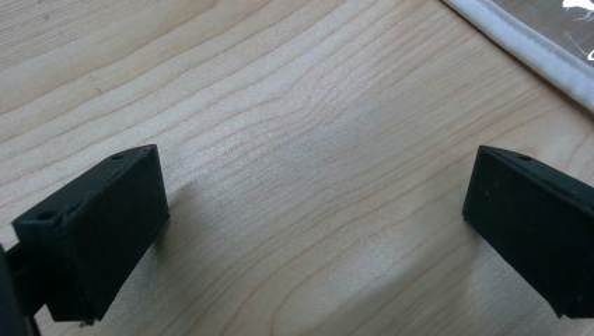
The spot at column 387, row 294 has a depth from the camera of 9 centimetres.
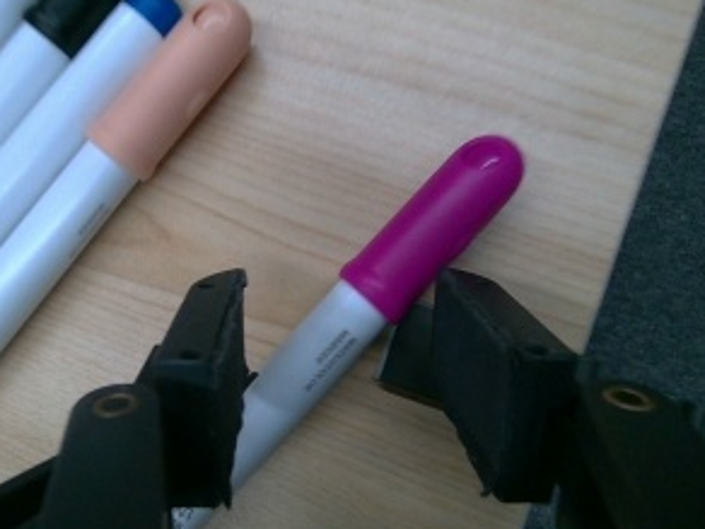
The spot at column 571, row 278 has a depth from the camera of 13 centimetres.
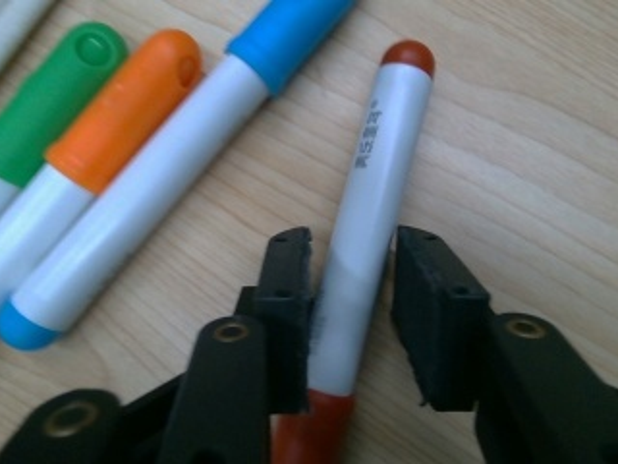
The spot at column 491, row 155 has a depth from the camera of 11 centimetres.
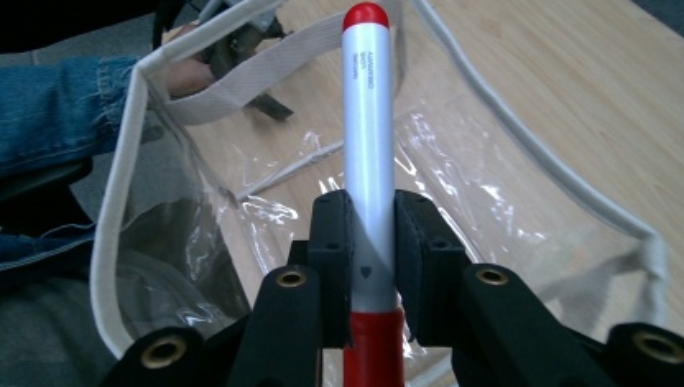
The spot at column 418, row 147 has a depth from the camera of 40 centimetres.
